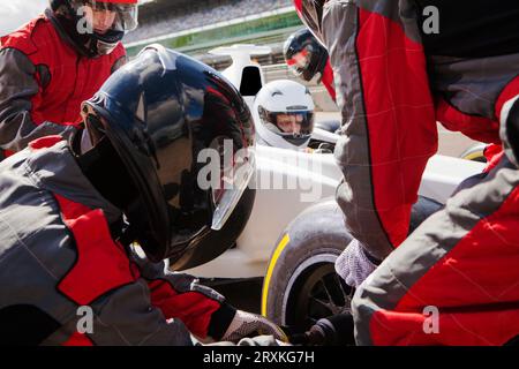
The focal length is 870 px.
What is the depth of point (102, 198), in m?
1.31
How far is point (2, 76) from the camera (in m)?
2.19
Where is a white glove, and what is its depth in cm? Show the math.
Location: (252, 328)
Edges: (228, 326), (280, 329)
Apparent span = sqrt((280 - 228)**2 + (329 - 326)**2) = 52 px
True span ~ 9.1 cm
Distance from the camera = focal length * true span / apparent span = 870 * 9.1 / 52 = 152.2 cm
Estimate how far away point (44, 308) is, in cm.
124.0
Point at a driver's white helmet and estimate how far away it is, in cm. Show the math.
Location: (284, 114)
Edges: (279, 80), (288, 148)
Apparent span = sqrt((288 - 279)**2 + (148 - 80)**2) = 69 px
True span ~ 22.8 cm
Distance from the camera = focal length * true span / apparent span = 870 * 22.8 / 69 = 287.5 cm
